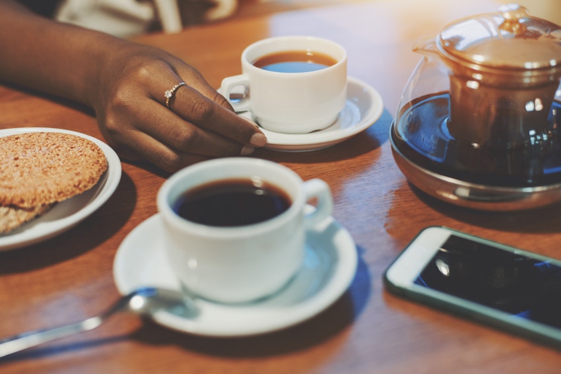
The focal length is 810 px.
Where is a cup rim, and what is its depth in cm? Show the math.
Location: (228, 229)
Edge pixels: (156, 200), (303, 196)
Size in pixels = √((303 − 156)² + (200 − 196)²) = 147 px
True size ≈ 8.6 cm
Depth = focal length × true size ÷ size in pixels = 810 × 8.6 ÷ 147 = 47.4 cm
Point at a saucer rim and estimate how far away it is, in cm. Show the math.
Location: (237, 312)
Edge pixels: (119, 290), (348, 286)
Size in pixels = √((348 − 119)² + (290 − 286)²) = 229 px
True size ≈ 13.7 cm
Depth = focal length × true size ÷ size in pixels = 810 × 13.7 ÷ 229 = 48.5 cm
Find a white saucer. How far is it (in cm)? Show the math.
Location: (244, 317)
Edge pixels: (115, 281), (349, 283)
Size in pixels = √((349 − 115)² + (283 − 281)²) = 234 px
True size ≈ 14.4 cm
Depth = focal length × true size ÷ size in pixels = 810 × 14.4 ÷ 234 = 49.8 cm
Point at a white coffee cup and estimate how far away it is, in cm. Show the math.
Location: (245, 244)
Edge pixels: (167, 257), (331, 200)
Size in pixels = √((331 − 167)² + (257 − 200)²) = 174 px
True size ≈ 10.2 cm
Depth = focal length × true size ÷ size in pixels = 810 × 10.2 ÷ 174 = 47.5 cm
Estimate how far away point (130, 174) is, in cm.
66.3
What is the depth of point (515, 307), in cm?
48.5
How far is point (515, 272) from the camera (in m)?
0.511
